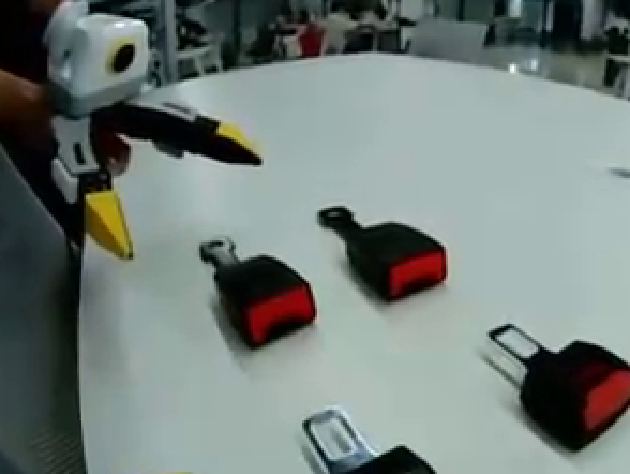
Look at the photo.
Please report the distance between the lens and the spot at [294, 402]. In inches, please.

9.4 inches

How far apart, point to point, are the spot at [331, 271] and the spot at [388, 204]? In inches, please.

5.1 inches

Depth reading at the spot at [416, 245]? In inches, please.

12.2 inches

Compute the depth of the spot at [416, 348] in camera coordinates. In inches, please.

10.4 inches

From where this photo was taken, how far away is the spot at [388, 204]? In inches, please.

17.6 inches

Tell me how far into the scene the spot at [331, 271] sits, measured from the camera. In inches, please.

13.8 inches

